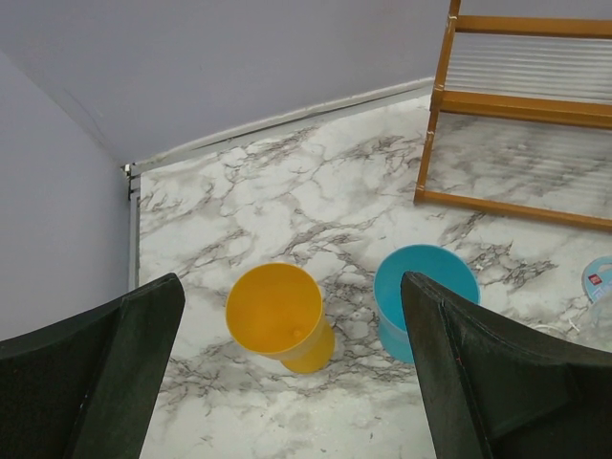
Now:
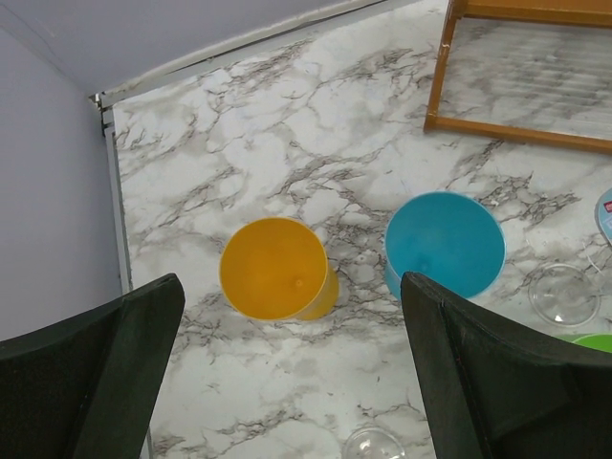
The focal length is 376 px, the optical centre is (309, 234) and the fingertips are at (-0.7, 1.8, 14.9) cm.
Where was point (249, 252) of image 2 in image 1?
[252, 295]
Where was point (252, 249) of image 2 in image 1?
[256, 292]
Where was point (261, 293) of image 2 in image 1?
[261, 335]
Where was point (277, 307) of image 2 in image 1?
[275, 345]
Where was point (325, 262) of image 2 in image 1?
[321, 303]
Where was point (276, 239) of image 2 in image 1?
[278, 285]
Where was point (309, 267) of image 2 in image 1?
[306, 318]
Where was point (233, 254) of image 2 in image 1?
[238, 295]
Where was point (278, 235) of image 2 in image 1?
[279, 280]
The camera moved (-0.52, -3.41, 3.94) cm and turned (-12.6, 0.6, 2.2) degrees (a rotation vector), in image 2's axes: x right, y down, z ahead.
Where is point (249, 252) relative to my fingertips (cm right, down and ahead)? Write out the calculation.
Match in image 1: (252, 295)
Lens distortion: small
Corrected for the turn = (252, 295) rotated by (12.6, -0.6, -2.2) degrees = (249, 214)
Parallax in y = 214 - 252 = -38 px
Pixels from centre = 214 - 234 = -20 px
Depth = (focal length * move down - pixels from centre * move ahead) / parallax = (376 * (-3.41) - (-20) * 3.94) / (-38) = (-1282.16 - (-78.8)) / (-38) = -1203.36 / (-38) = 31.7 cm
Right of the camera = (x - centre x) * depth / focal length = (249 - 309) * 31.7 / 376 = -5.1 cm
Down from the camera = (y - centre y) * depth / focal length = (252 - 234) * 31.7 / 376 = 1.5 cm
Offset = (right, down, depth) - fingertips = (-5.1, 1.5, 31.7) - (-0.7, 1.8, 14.9) = (-4.4, -0.3, 16.8) cm
Between the fingers? no
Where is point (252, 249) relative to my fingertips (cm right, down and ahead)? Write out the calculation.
Match in image 1: (256, 292)
Lens distortion: small
Corrected for the turn = (256, 292) rotated by (12.6, -0.6, -2.2) degrees = (253, 211)
Parallax in y = 211 - 249 = -38 px
Pixels from centre = 211 - 234 = -23 px
Depth = (focal length * move down - pixels from centre * move ahead) / parallax = (376 * (-3.41) - (-23) * 3.94) / (-38) = (-1282.16 - (-90.62)) / (-38) = -1191.54 / (-38) = 31.4 cm
Right of the camera = (x - centre x) * depth / focal length = (252 - 309) * 31.4 / 376 = -4.8 cm
Down from the camera = (y - centre y) * depth / focal length = (249 - 234) * 31.4 / 376 = 1.3 cm
Offset = (right, down, depth) - fingertips = (-4.8, 1.3, 31.4) - (-0.7, 1.8, 14.9) = (-4.1, -0.5, 16.5) cm
Between the fingers? no
